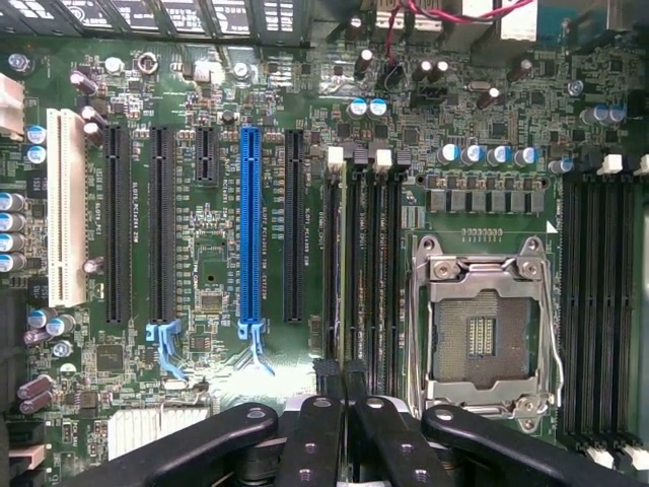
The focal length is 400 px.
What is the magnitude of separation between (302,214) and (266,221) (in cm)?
1.8

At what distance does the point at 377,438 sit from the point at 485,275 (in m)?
0.133

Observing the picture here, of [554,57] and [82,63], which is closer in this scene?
[82,63]

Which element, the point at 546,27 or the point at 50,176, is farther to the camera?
the point at 546,27

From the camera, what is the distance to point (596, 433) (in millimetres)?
206

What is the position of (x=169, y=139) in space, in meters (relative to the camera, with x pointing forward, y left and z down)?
(0.183, 0.071, -0.050)

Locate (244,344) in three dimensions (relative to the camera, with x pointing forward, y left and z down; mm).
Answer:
(194, 38, 47)

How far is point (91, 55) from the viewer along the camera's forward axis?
0.184 metres

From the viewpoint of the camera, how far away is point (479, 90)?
0.659 ft

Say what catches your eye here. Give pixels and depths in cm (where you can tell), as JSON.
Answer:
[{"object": "ram", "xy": [341, 264]}, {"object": "socket", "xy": [486, 324], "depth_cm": 20.1}]

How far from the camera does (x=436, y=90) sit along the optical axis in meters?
0.193

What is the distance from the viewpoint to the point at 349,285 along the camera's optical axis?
0.195 meters

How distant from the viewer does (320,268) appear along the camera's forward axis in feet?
0.644

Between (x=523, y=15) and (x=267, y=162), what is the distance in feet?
0.429

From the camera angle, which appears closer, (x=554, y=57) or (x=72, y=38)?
(x=72, y=38)

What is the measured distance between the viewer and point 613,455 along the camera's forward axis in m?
0.198

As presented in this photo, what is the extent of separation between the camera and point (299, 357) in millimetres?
196

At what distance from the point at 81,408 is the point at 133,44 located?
0.173m
